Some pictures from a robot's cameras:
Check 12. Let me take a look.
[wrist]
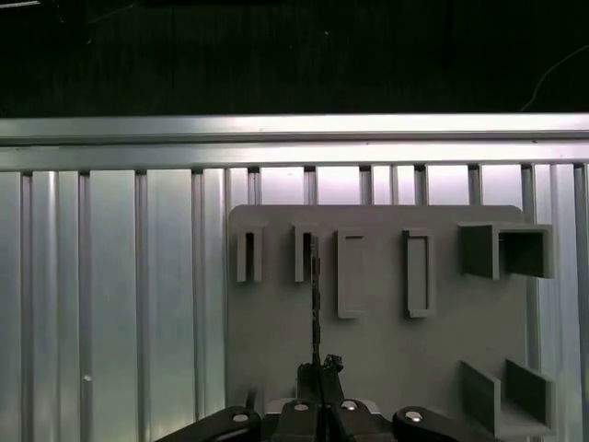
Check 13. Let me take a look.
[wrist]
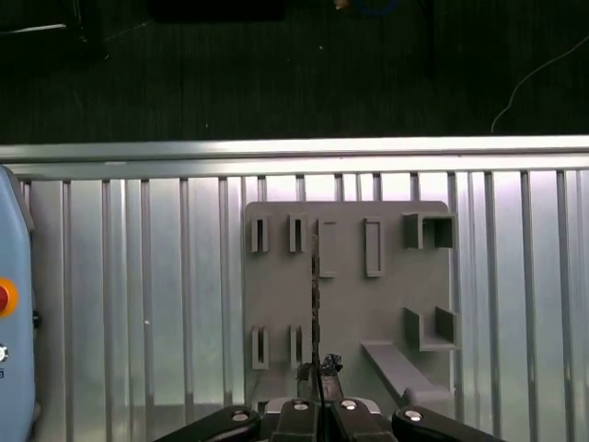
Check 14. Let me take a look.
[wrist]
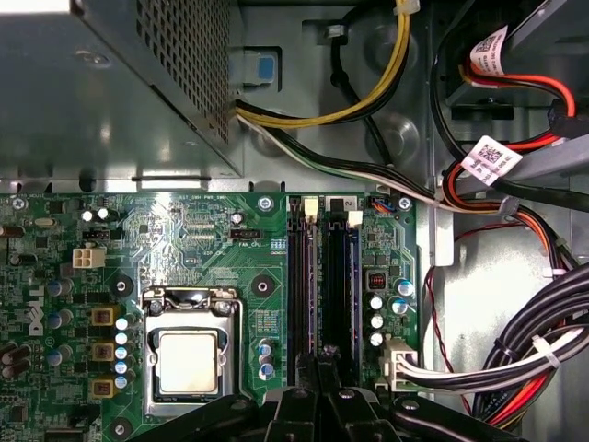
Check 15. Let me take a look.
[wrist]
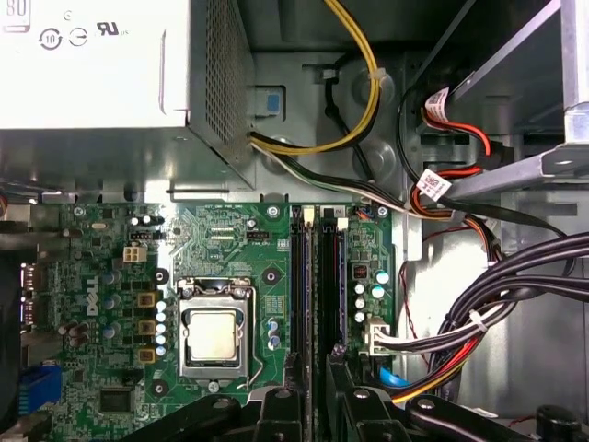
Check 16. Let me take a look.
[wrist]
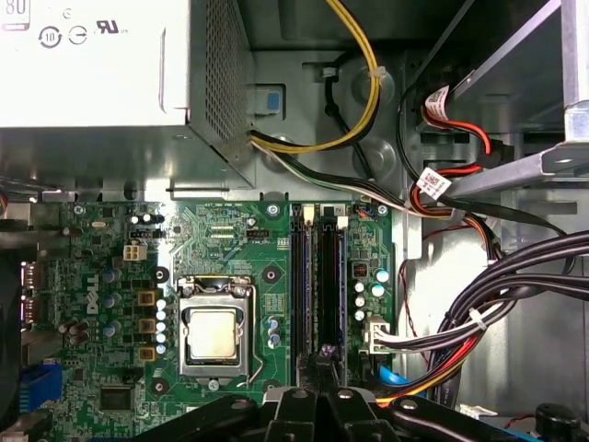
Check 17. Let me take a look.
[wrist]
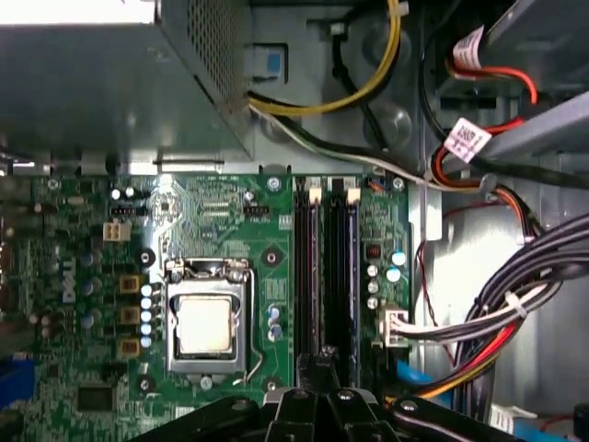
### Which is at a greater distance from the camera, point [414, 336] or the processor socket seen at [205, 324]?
the processor socket seen at [205, 324]

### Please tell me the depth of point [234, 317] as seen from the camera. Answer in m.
approx. 0.210 m

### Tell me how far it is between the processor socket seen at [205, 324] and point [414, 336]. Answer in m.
approx. 0.115 m

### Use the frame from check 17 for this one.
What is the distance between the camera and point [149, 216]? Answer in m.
approx. 0.217 m

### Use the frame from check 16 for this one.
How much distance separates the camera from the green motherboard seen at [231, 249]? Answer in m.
approx. 0.246 m

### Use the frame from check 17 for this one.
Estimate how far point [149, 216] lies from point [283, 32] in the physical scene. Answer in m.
approx. 0.142 m

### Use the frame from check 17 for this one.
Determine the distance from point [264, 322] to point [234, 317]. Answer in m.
approx. 0.018 m

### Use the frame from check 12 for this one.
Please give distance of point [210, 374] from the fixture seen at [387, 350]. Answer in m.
approx. 0.124 m

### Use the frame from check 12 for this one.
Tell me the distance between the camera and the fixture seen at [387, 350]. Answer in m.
approx. 0.251 m

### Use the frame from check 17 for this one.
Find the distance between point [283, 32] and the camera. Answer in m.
approx. 0.229 m

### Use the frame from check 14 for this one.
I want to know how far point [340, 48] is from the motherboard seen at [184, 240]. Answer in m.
approx. 0.138 m

